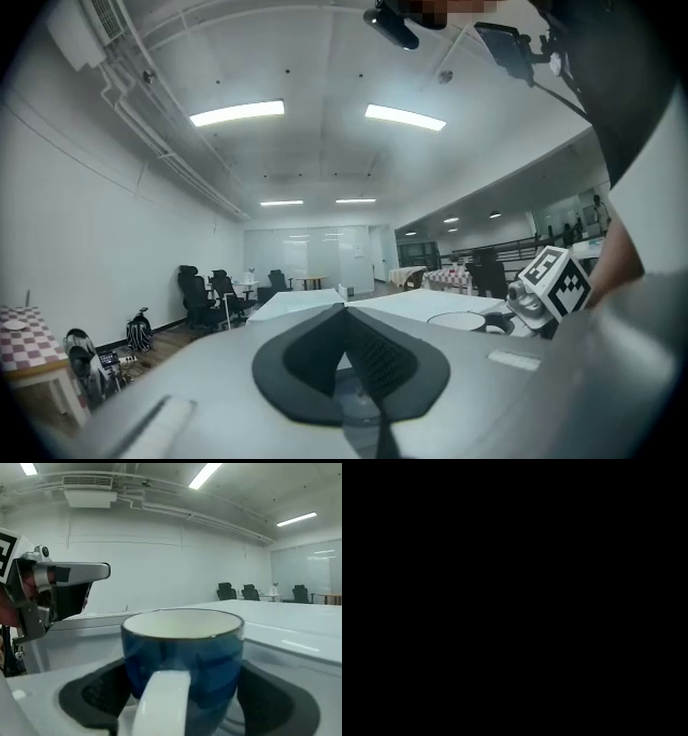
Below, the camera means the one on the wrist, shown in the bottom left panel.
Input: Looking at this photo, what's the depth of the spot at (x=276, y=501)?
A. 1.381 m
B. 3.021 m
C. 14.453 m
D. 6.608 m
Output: B.
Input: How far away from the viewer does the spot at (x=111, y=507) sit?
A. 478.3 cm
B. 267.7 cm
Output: B.
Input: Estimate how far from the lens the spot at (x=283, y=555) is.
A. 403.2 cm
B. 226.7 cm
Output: A.
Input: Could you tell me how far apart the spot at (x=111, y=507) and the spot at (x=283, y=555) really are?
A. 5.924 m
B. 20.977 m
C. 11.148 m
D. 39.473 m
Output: A.
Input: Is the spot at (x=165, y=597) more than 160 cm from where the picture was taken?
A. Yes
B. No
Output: A.
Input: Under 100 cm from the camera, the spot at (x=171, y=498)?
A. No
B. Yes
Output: A.
